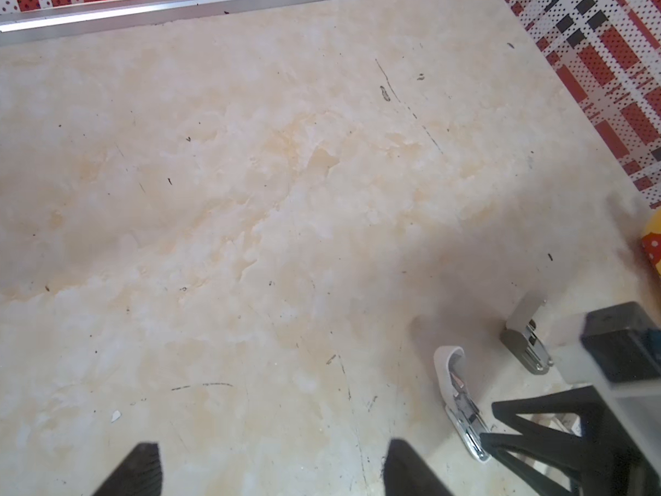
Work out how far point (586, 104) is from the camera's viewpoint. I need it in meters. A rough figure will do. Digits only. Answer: 0.75
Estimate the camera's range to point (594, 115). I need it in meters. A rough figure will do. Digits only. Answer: 0.74
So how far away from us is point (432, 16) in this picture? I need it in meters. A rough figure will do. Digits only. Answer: 0.60
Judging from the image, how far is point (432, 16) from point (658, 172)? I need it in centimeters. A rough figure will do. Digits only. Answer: 46
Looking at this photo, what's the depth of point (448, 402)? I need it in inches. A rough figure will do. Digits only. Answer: 15
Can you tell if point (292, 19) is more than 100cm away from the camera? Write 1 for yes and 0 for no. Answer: 0
